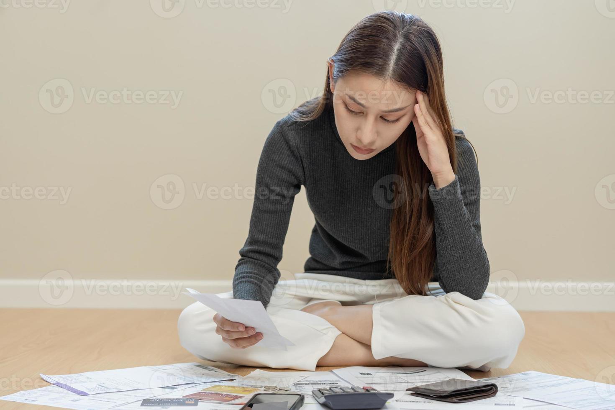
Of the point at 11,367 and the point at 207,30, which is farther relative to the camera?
the point at 207,30

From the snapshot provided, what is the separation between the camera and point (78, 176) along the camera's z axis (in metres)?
2.01

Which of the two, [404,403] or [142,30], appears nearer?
[404,403]

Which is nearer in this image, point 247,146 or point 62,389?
point 62,389

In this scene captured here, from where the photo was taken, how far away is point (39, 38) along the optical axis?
198 centimetres

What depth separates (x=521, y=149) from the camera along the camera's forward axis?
76.9 inches

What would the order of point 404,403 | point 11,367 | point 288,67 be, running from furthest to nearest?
point 288,67 > point 11,367 > point 404,403

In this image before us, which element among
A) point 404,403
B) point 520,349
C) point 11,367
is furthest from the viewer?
point 520,349

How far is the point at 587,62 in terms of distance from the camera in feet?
6.31

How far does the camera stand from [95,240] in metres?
2.02

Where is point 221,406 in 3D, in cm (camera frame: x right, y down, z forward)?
(-13, 31, 86)

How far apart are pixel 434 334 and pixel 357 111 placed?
1.52ft

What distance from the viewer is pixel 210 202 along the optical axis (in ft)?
6.56

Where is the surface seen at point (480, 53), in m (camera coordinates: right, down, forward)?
(0.60, -0.53, 1.94)

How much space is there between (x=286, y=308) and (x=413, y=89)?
53 centimetres

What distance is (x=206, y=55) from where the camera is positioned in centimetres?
197

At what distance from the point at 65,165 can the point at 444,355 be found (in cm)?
151

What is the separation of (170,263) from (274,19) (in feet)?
3.09

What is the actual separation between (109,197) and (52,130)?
0.31 m

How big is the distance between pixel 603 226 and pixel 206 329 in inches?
58.5

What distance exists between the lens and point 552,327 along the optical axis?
1707 millimetres

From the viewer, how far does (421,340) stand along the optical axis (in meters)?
1.11

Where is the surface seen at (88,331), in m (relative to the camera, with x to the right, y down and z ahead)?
(-0.63, 0.36, 1.61)
